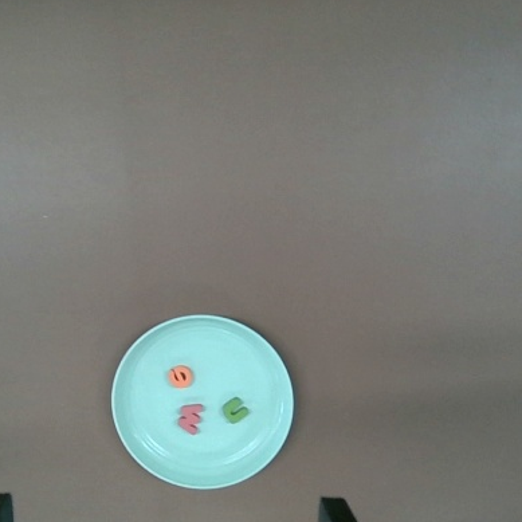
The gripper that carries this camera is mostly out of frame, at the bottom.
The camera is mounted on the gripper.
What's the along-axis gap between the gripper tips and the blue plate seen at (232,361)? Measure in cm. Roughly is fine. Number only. 41
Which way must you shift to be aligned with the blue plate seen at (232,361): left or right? right
